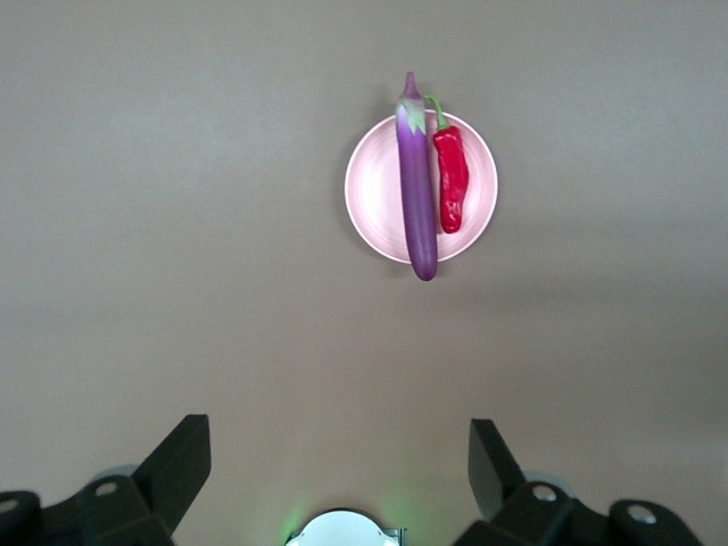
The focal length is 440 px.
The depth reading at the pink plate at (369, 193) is 23.2 inches.
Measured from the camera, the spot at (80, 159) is 23.2 inches away.
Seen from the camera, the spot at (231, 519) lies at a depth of 28.4 inches.
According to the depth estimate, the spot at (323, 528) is 27.9 inches from the camera.
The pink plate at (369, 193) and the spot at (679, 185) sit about 16.7 inches from each other.
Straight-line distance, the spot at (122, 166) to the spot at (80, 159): 2.2 inches.
